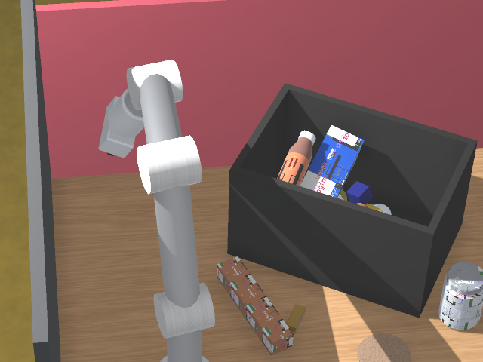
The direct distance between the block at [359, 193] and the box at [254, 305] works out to 0.3 m.
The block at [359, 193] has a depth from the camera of 2.7 m.
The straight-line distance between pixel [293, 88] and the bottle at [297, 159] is 0.2 m.
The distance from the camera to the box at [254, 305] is 2.6 m.
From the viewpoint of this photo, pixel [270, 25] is 3.0 m away.
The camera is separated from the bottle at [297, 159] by 2.7 m.
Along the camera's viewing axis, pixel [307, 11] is 3.0 m out.
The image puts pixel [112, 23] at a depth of 2.9 m.
